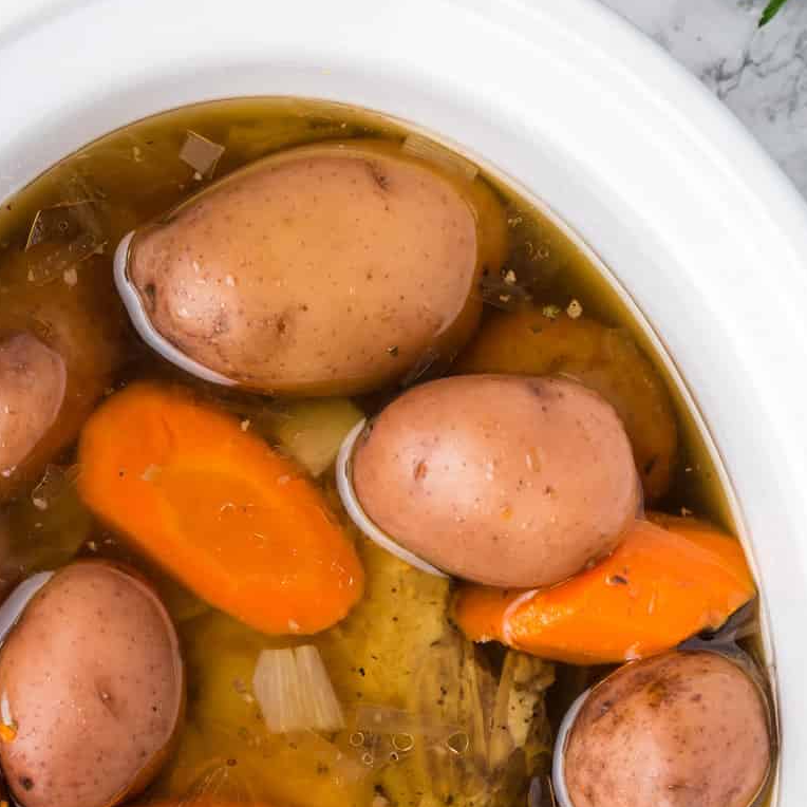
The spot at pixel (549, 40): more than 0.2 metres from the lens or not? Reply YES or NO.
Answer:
YES
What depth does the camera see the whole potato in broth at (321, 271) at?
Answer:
0.478 metres
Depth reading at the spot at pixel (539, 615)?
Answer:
0.501 metres
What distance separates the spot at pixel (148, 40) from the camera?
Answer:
0.454 metres
